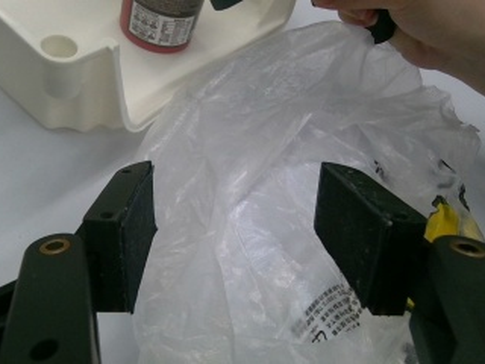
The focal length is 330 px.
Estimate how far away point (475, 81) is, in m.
0.256
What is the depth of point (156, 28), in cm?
25.6
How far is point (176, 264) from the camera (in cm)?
18.9
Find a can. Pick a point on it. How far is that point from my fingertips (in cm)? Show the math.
Where the fingertips would meet: at (232, 188), depth ≈ 11.2 cm
Can: at (156, 20), depth ≈ 25.0 cm
Forward = object depth - fingertip depth = 25.0 - 11.2 = 13.8 cm
Right of the fingertips ≈ -4.5 cm
Down from the fingertips ≈ -12.6 cm
Straight-line distance = √(forward² + right² + down²) = √(13.8² + (-4.5)² + (-12.6)²) = 19.2 cm
